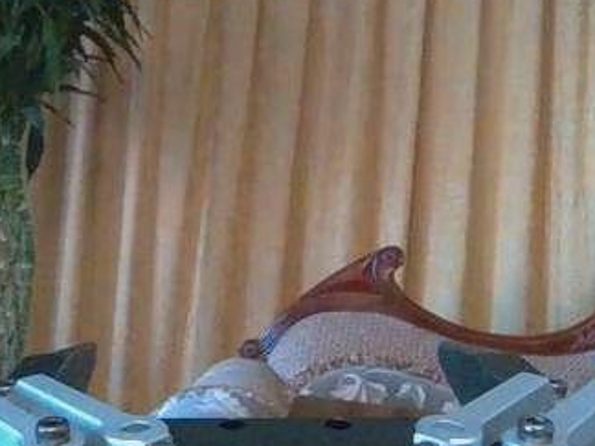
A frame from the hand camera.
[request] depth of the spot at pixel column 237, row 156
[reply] About 2.3 metres.
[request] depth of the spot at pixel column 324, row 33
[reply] About 2.3 metres.
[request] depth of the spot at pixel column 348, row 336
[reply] About 1.7 metres.
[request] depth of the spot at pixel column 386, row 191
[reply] About 2.3 metres.
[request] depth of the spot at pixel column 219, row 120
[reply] About 2.3 metres.
